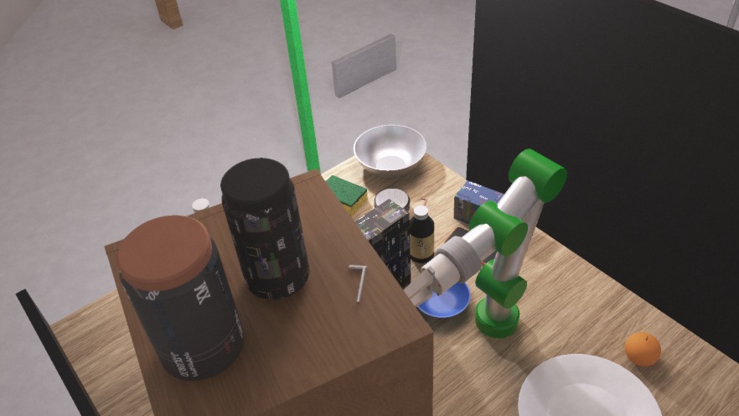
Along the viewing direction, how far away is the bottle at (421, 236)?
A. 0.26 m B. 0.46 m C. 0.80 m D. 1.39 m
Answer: D
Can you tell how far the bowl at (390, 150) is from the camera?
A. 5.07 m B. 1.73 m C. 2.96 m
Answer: B
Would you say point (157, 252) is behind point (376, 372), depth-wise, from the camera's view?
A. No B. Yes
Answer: A
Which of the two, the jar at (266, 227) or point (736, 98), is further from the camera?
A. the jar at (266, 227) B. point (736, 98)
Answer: B
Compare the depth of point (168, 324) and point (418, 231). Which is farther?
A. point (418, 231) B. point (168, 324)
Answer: A
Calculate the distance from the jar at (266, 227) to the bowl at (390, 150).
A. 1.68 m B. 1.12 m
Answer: B
